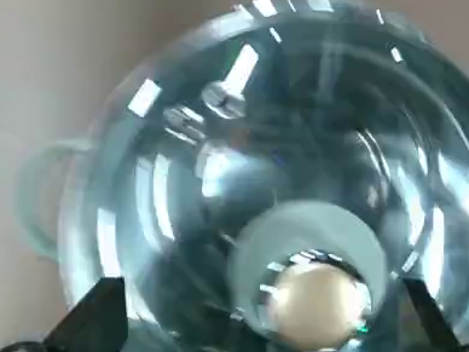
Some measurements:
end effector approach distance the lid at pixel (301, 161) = 5in
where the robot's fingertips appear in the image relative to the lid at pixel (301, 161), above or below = Below
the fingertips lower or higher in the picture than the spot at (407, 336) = Higher
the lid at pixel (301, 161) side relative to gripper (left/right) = Right
